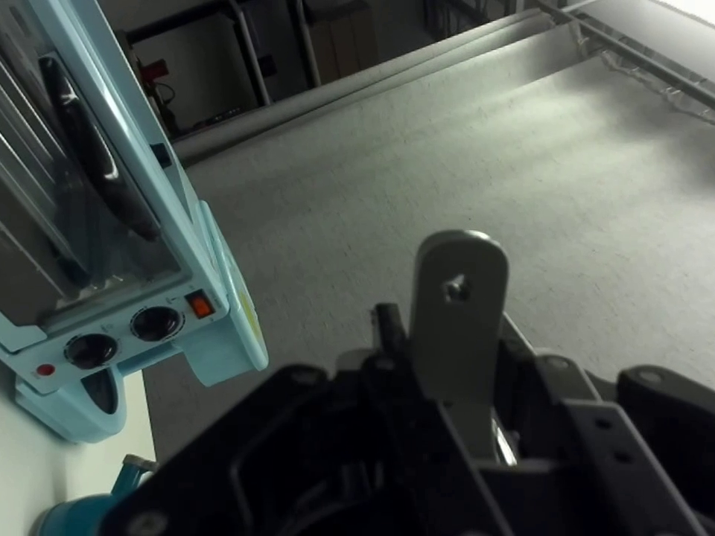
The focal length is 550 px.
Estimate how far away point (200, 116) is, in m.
2.943
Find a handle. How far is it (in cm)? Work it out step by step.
Position in the image: (96, 158)
Edge pixels: (39, 62), (143, 237)
Size in the image = sqrt((143 - 39)**2 + (237 - 62)**2) = 204 px
Real size ~ 12.4 cm
Distance from the camera = focal length * real size / size in the image = 550 * 12.4 / 204 = 33.4 cm
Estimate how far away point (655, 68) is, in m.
1.483
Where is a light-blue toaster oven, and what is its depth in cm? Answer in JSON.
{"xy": [33, 214], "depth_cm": 40.9}
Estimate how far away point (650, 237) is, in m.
1.221
